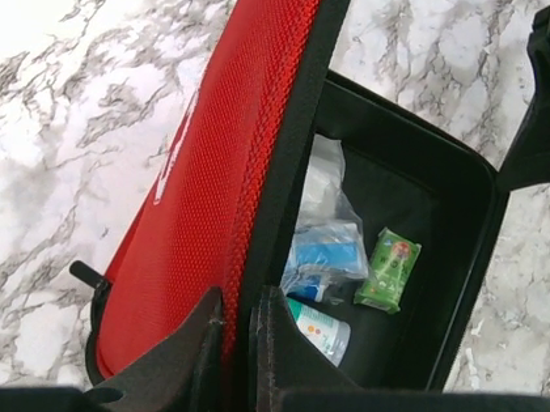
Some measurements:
How far does point <301, 372> lie from the point of view of this shot, in inches? Tell me briefly.
The camera is 3.3in from point <301, 372>.

How far does point <498, 352> lie from the point of view of this shot, in inches? Tell me briefly.
The camera is 16.9in from point <498, 352>.

How far does point <232, 206> lie from the point of view of this shot, in inches? Tell me briefly.
The camera is 5.3in from point <232, 206>.

How far does point <12, 183> lie from the point of view of this shot, in inches? Tell me briefly.
The camera is 16.3in from point <12, 183>.

